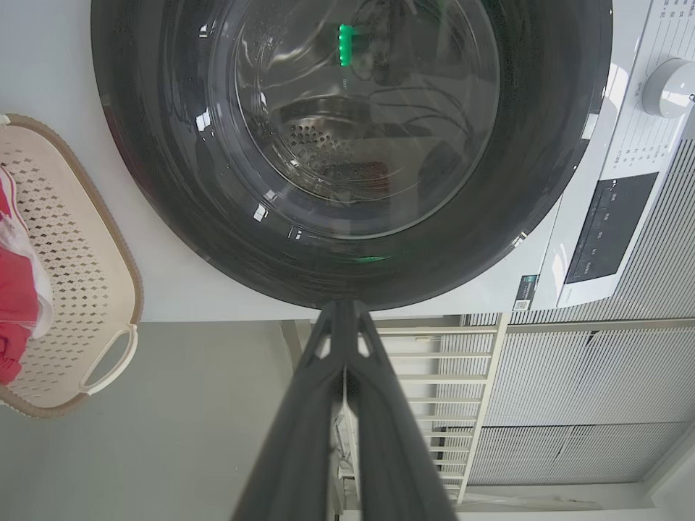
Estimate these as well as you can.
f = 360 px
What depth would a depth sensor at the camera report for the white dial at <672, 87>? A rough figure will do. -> 36 centimeters.
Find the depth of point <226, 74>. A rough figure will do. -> 39 centimeters.
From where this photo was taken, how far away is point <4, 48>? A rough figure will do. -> 36 centimeters.
